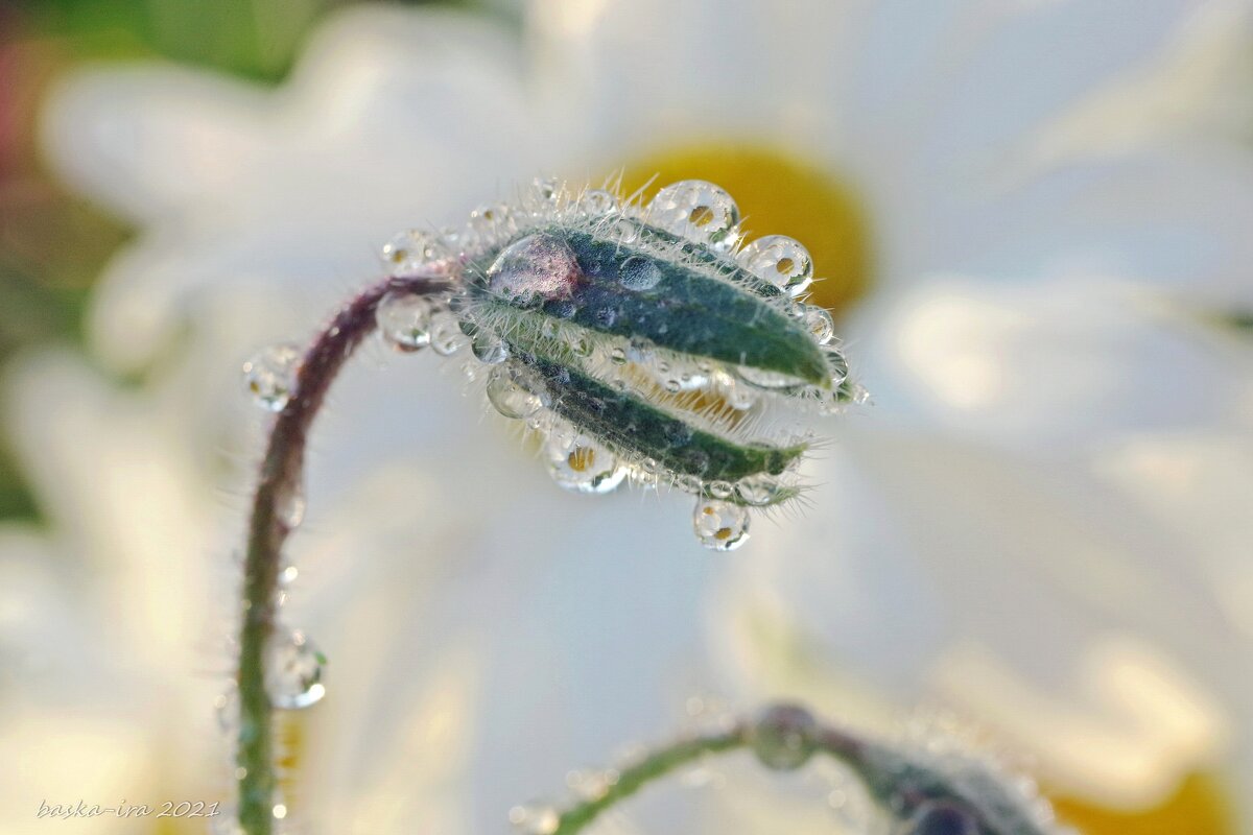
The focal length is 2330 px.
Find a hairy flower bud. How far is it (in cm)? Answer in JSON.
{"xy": [640, 342], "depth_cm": 5.5}
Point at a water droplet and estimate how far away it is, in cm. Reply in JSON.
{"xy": [534, 270], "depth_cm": 5.7}
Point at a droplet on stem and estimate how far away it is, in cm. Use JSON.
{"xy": [293, 671], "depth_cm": 6.2}
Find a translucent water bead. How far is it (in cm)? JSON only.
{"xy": [696, 213], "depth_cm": 5.9}
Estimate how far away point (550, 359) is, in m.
0.056
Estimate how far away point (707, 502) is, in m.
0.055
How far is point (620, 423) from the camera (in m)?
0.056
